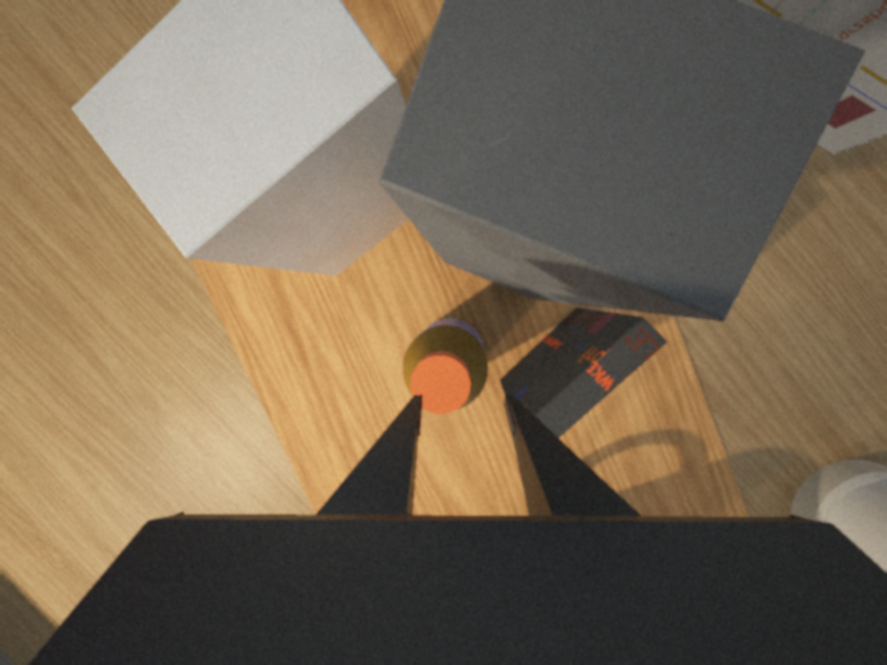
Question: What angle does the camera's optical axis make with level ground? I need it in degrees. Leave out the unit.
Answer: 82

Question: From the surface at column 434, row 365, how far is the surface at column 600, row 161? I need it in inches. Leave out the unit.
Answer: 4.7

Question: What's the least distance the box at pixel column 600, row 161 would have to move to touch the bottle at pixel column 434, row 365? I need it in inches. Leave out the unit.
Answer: 1.4

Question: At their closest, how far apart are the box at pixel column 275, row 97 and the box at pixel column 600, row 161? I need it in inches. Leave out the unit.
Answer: 1.0

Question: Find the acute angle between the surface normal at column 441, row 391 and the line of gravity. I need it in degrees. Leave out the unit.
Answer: 0

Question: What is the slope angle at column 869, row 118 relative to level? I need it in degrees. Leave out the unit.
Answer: 90

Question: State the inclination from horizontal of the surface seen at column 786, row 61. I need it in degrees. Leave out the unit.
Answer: 0

